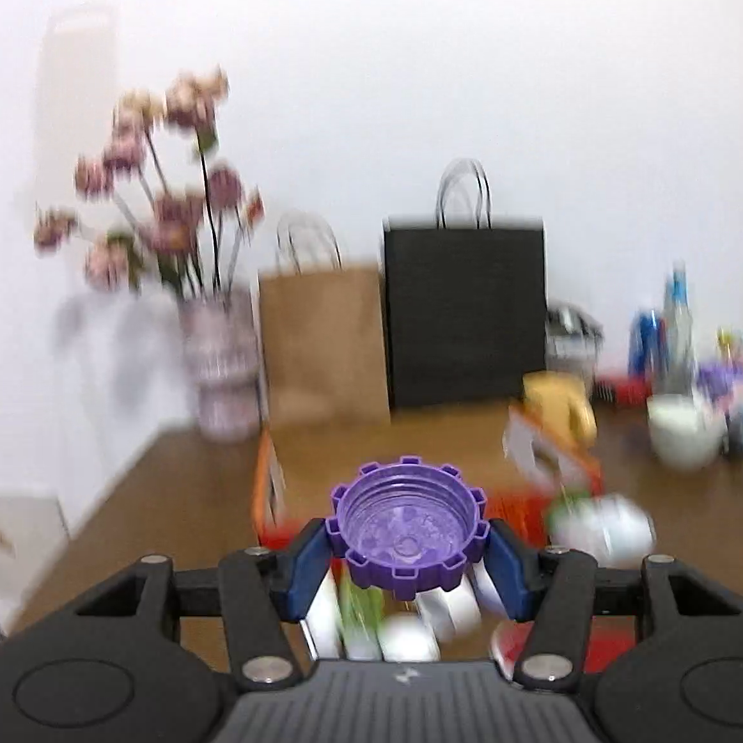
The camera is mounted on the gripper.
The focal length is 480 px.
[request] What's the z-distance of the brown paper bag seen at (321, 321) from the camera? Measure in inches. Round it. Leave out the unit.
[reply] 29
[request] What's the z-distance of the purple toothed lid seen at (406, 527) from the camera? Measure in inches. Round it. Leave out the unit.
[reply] 6
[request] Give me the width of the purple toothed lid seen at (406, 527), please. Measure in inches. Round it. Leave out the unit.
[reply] 2
